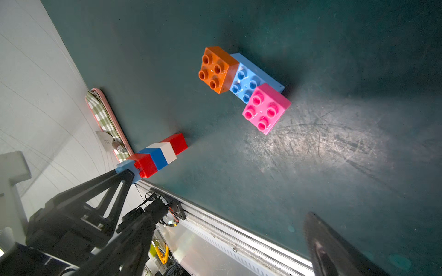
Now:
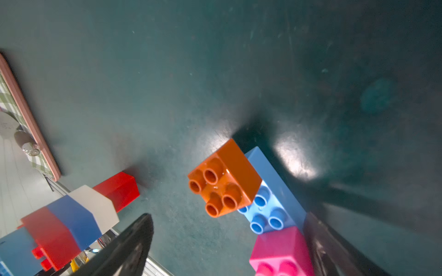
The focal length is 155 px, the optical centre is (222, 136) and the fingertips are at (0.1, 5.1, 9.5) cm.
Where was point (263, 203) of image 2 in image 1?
[244, 76]
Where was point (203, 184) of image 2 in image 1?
[206, 73]
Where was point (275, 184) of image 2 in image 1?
[250, 66]
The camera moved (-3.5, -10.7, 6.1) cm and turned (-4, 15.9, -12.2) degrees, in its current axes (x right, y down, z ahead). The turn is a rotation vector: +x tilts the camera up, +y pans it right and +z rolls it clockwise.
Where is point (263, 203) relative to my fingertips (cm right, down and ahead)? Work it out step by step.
Same point in image 1: (244, 76)
Lens distortion: small
Corrected for the turn = (244, 76) rotated by (4, -15.9, 12.2) degrees = (215, 66)
Parallax in y = 66 - 203 = -137 px
Pixels from centre = 66 - 136 = -70 px
Depth = (focal length * move down - pixels from centre * move ahead) / parallax = (155 * (-10.7) - (-70) * 6.1) / (-137) = (-1658.5 - (-427)) / (-137) = -1231.5 / (-137) = 9.0 cm
Right of the camera ~ 2.4 cm
Down from the camera ~ 3.6 cm
From the fingertips = (right, down, depth) - fingertips = (2.4, 3.6, 9.0) - (0.1, 5.1, 9.5) = (2.3, -1.5, -0.5) cm
If I closed now, would that point be between the fingertips? maybe
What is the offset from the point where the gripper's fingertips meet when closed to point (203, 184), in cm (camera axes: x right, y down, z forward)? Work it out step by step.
Same point in image 1: (206, 73)
Lens distortion: small, but non-square pixels can throw off triangulation
Depth by eye ~ 9.2 cm
Right of the camera = (x - centre x) * depth / focal length = (203 - 222) * 9.2 / 155 = -1.1 cm
Down from the camera = (y - centre y) * depth / focal length = (184 - 136) * 9.2 / 155 = 2.8 cm
From the fingertips = (right, down, depth) - fingertips = (-1.1, 2.8, 9.2) - (0.1, 5.1, 9.5) = (-1.2, -2.3, -0.3) cm
If I closed now, would that point be between the fingertips? no
